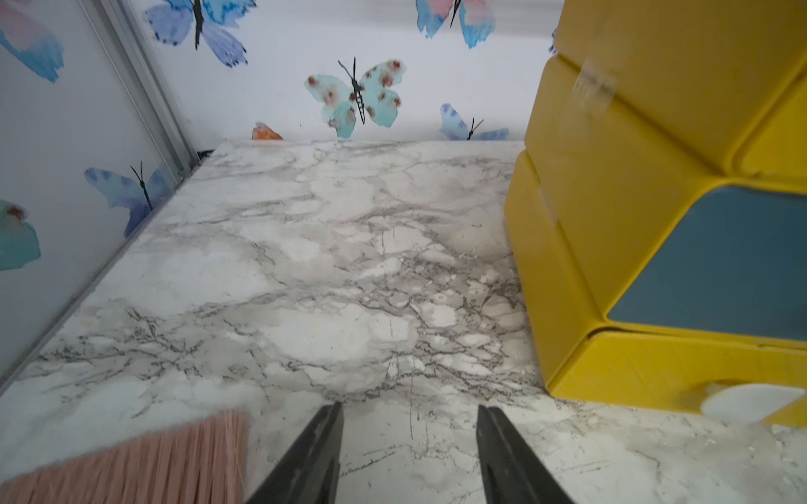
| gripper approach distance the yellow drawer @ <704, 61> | 5.2 cm. |
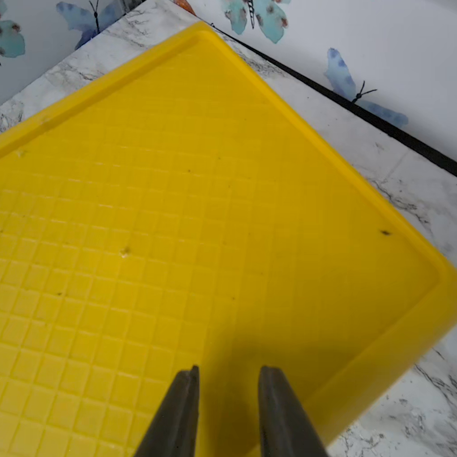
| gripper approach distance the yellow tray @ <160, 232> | 4.9 cm. |
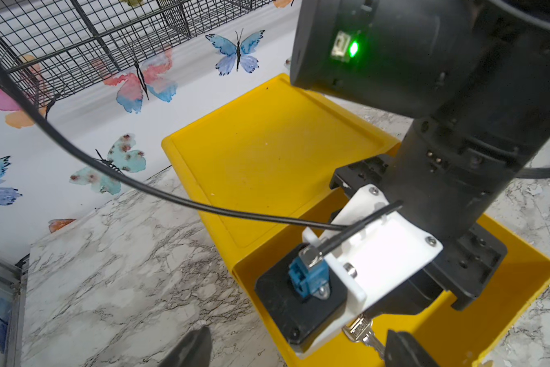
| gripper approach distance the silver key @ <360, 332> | 5.4 cm. |
